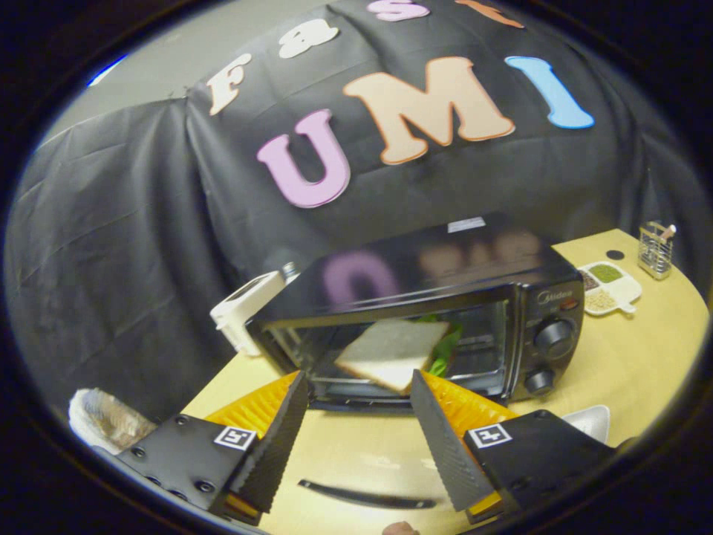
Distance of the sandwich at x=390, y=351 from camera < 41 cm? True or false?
true
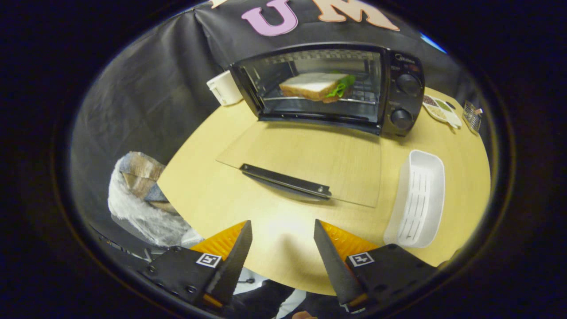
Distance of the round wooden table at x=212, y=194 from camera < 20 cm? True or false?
false
